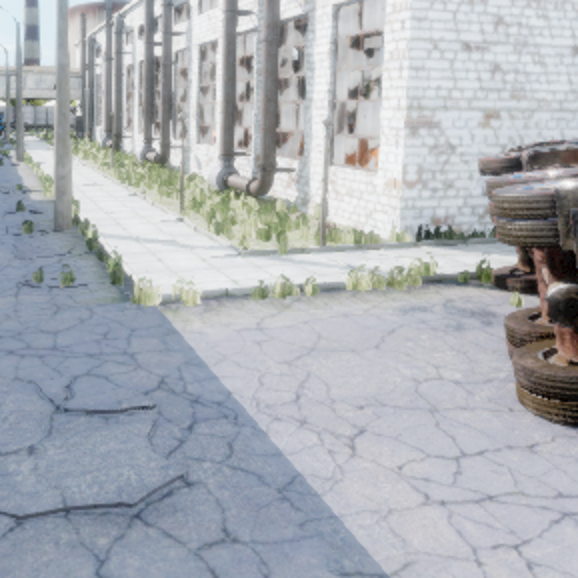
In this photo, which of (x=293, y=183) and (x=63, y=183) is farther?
(x=293, y=183)

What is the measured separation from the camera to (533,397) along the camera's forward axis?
8.60m

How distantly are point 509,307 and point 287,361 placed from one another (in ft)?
17.5

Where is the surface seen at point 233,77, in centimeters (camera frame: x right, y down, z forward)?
(-227, -870, 2526)

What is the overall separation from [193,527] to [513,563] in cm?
256

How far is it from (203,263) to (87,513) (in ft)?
30.9

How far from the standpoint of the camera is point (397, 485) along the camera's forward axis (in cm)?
686

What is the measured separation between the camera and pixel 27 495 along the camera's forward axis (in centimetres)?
592

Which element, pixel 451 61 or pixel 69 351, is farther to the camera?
pixel 451 61

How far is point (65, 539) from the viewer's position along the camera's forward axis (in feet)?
18.0

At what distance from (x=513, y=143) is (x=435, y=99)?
2921 mm

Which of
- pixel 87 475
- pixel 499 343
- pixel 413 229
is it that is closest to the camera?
pixel 87 475

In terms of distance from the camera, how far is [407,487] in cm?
685

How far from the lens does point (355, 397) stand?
8.66m

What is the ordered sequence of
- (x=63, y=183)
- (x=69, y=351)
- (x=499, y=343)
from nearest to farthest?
(x=69, y=351) → (x=499, y=343) → (x=63, y=183)

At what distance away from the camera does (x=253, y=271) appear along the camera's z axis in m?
14.5

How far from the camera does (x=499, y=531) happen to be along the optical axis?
6.36 metres

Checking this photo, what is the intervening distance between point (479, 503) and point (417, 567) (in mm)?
1226

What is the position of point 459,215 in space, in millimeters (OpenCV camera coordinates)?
(4576, -2202, 18928)

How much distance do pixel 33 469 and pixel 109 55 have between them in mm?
47399

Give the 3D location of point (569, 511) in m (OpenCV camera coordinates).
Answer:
(2.41, 1.90, 6.78)

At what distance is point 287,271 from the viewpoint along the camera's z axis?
14.6 meters

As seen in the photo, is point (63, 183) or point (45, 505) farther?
point (63, 183)
